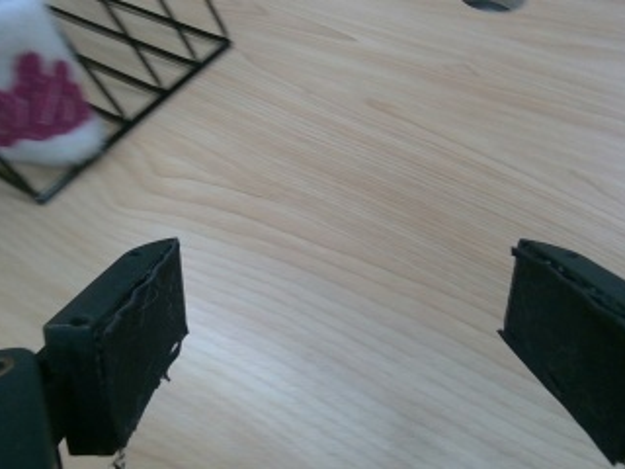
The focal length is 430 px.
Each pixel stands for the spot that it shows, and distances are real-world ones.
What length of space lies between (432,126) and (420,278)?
0.324ft

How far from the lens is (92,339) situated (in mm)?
62

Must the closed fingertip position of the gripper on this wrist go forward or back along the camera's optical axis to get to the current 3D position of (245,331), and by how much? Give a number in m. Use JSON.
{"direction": "forward", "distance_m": 0.062}

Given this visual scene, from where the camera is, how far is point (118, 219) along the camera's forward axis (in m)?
0.21

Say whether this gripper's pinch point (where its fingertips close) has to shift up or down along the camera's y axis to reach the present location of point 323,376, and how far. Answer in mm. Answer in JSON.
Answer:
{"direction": "down", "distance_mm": 46}

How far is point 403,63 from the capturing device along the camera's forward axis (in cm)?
27.3

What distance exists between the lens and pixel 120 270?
0.08 metres

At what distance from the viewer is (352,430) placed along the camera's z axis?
0.501 feet

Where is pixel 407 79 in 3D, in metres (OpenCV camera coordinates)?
(0.059, -0.097, 0.264)

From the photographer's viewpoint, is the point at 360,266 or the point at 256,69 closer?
the point at 360,266

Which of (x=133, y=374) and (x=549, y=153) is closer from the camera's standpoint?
(x=133, y=374)

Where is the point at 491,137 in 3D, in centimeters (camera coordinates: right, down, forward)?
(9.9, -5.3, 23.5)

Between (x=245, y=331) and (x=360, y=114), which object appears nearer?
(x=245, y=331)

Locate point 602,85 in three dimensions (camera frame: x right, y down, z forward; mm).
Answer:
(177, -91, 258)

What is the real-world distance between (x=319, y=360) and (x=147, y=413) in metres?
0.07

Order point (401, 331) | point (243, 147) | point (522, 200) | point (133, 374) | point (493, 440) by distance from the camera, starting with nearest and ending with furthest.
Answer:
point (133, 374) < point (493, 440) < point (401, 331) < point (522, 200) < point (243, 147)

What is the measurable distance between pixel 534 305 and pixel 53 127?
217mm

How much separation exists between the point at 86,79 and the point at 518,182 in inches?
10.39

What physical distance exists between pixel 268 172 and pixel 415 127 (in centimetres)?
8.7

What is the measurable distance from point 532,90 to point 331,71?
0.12 m

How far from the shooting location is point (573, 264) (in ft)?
0.27

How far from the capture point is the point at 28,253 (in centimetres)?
19.7

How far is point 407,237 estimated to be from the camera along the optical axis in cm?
19.9

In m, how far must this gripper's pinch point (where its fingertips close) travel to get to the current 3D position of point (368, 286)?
0.08

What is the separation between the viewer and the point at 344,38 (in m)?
0.29

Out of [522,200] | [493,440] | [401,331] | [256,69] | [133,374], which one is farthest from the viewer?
[256,69]

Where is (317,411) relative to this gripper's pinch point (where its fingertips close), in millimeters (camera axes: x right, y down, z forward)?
(-6, 57, 44)
